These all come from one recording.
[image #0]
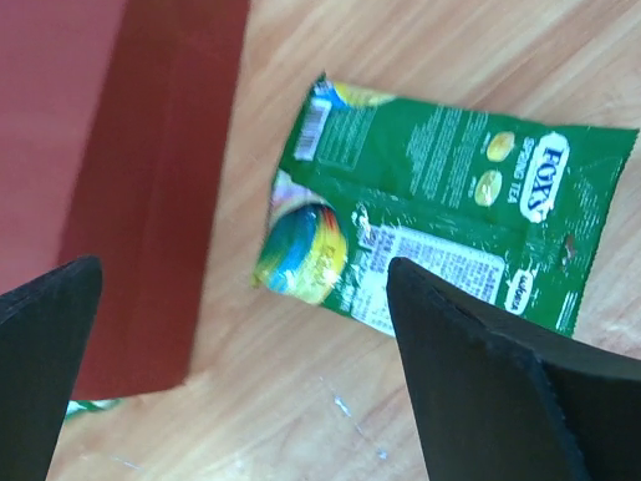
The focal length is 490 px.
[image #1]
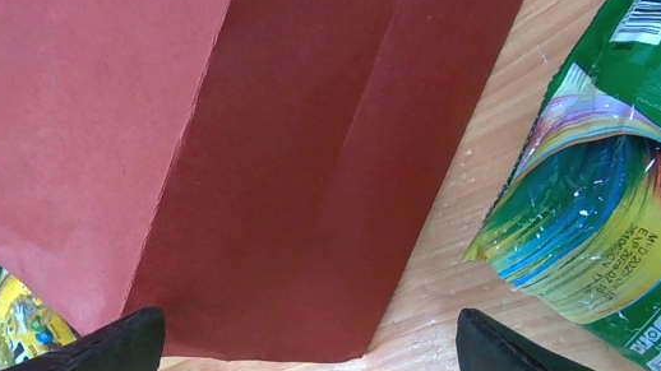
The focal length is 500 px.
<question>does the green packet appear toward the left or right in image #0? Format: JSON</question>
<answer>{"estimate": "right"}</answer>
